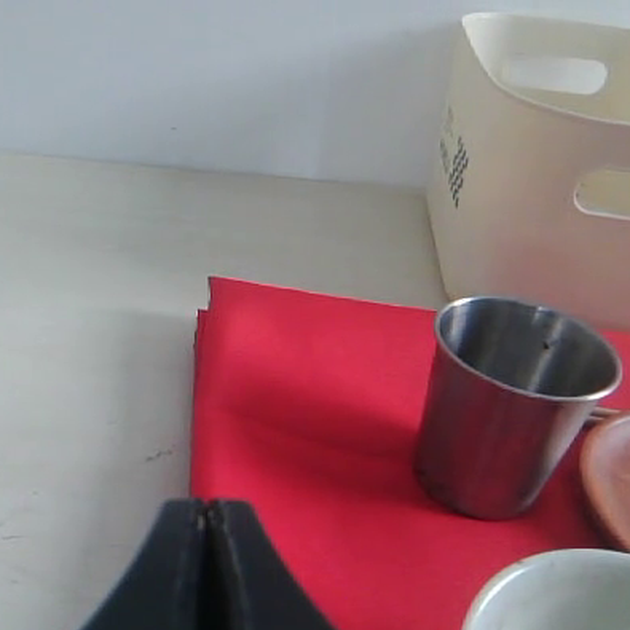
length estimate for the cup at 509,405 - 9.9 cm
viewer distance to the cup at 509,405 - 31.6 cm
